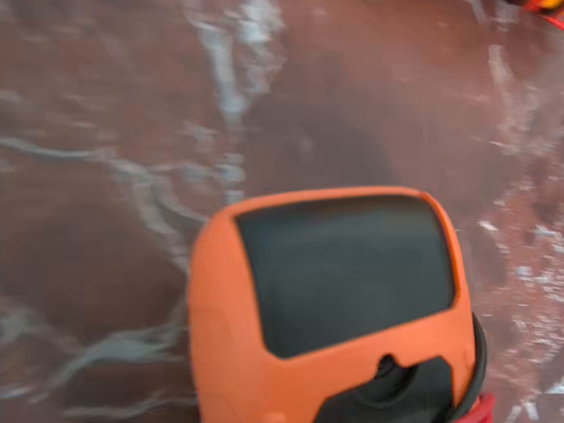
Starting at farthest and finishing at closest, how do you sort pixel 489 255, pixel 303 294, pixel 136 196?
pixel 489 255
pixel 136 196
pixel 303 294

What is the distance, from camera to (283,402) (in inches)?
3.55

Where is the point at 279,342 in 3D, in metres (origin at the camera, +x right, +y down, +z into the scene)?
(0.000, 0.027, 0.092)

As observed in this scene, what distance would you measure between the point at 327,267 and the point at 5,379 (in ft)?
0.28

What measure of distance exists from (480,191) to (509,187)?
0.056 feet

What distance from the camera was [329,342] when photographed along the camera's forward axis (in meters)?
0.09

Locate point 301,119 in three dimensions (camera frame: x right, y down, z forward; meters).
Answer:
(0.008, -0.029, 0.150)

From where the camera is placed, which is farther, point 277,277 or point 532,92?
point 532,92

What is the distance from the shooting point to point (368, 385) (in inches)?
3.73

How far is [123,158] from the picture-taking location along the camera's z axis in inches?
5.35

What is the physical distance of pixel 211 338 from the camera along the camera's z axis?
0.10 metres

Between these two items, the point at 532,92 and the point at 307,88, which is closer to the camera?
the point at 307,88

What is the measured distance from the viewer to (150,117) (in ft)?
0.46

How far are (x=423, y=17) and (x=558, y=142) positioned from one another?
8.7 cm

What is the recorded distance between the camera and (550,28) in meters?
0.19

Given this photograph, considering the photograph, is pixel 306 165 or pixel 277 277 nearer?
pixel 277 277

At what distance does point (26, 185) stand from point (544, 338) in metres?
0.19

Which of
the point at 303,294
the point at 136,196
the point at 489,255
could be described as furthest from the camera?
the point at 489,255

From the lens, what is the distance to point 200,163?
0.460 feet

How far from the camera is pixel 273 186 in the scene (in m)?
0.14

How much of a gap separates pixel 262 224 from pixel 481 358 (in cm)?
6.9

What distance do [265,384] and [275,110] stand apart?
87mm

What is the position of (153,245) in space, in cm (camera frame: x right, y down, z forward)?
(-3.4, 1.0, 13.4)
